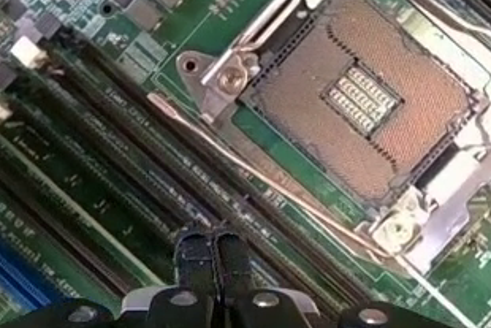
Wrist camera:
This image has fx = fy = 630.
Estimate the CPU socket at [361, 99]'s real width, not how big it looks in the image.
Something like 58 mm.
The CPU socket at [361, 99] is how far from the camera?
The depth is 196 mm.
